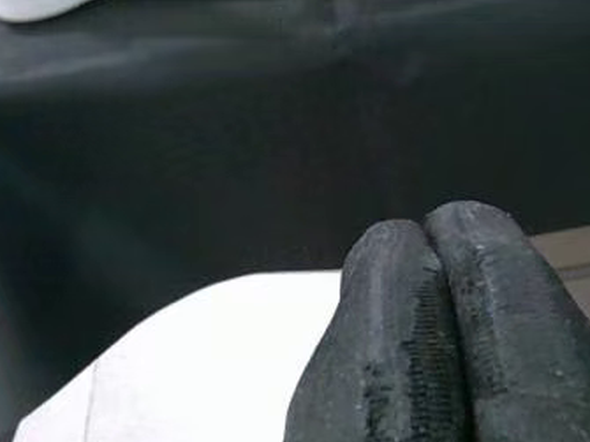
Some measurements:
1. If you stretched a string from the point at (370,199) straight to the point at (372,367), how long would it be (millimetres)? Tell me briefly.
Going straight from the point at (370,199) to the point at (372,367) covers 256 mm.
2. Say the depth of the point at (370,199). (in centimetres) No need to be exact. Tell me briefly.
The point at (370,199) has a depth from the camera of 32 cm.
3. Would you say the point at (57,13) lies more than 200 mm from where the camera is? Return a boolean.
True
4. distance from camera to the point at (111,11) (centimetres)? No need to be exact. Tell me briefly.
The point at (111,11) lies at roughly 31 cm from the camera.
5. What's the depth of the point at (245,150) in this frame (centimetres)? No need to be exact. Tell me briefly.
In camera coordinates, the point at (245,150) has a depth of 30 cm.
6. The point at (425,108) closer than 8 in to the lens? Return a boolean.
False
